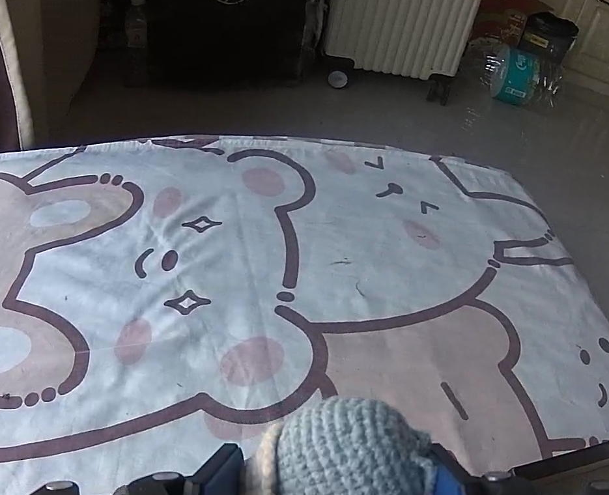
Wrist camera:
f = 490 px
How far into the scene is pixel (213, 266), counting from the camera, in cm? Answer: About 42.3 cm.
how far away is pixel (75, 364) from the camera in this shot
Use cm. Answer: About 33.2 cm.
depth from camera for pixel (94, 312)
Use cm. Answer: About 37.1 cm.
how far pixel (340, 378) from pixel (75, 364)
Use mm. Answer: About 205 mm.
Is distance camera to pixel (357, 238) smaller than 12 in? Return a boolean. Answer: False
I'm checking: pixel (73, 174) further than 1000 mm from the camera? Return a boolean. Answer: False
